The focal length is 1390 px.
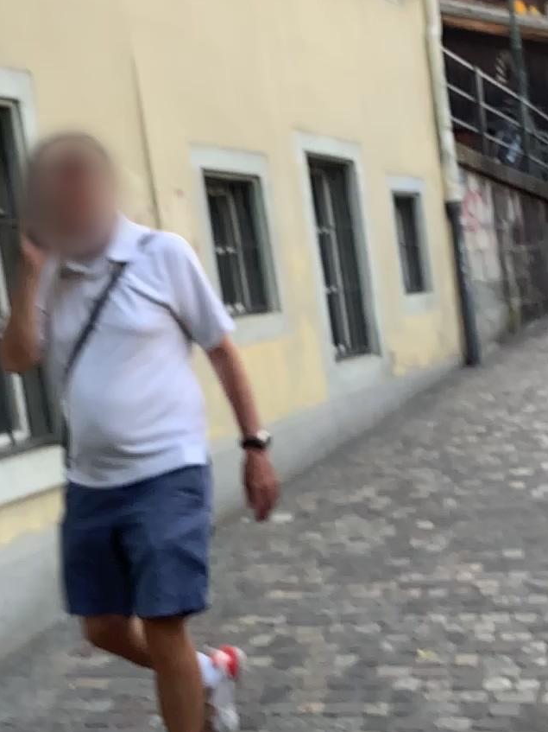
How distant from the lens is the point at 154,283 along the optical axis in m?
3.36

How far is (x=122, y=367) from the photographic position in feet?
11.2

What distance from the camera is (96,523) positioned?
341cm

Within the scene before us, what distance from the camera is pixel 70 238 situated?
342 cm

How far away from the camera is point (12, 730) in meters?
4.20

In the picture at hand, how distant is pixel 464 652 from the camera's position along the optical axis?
4.40 metres

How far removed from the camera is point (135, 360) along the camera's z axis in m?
3.41
